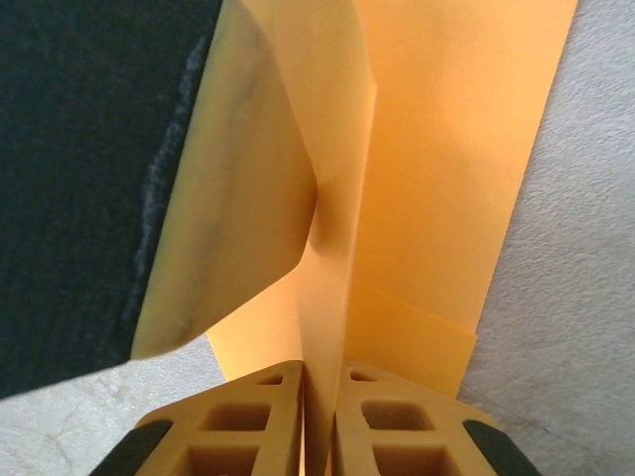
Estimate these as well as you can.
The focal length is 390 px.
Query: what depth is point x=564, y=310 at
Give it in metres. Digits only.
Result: 0.075
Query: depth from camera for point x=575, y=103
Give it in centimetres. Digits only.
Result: 7.5
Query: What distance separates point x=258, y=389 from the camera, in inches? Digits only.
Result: 3.0
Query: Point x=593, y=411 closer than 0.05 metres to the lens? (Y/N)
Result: N
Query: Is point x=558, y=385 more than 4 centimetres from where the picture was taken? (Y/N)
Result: Y
